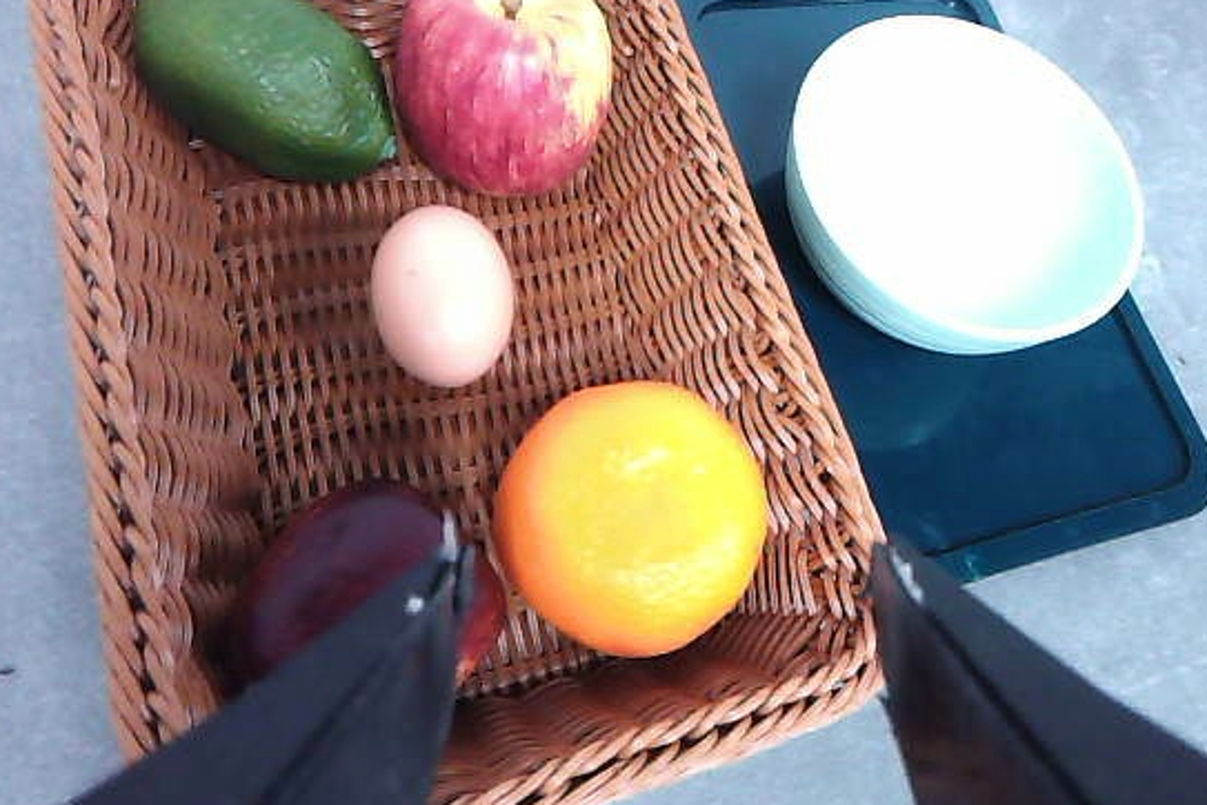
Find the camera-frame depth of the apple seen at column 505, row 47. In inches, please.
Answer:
12.1 inches.
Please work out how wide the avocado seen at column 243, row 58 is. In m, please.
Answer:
0.052 metres.
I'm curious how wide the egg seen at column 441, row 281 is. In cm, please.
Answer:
4.2 centimetres.
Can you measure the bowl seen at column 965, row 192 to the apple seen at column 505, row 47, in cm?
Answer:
21.3 centimetres.
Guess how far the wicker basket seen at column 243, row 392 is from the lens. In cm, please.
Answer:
31.6 centimetres.
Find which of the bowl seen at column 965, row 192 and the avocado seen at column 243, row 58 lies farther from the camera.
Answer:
The bowl.
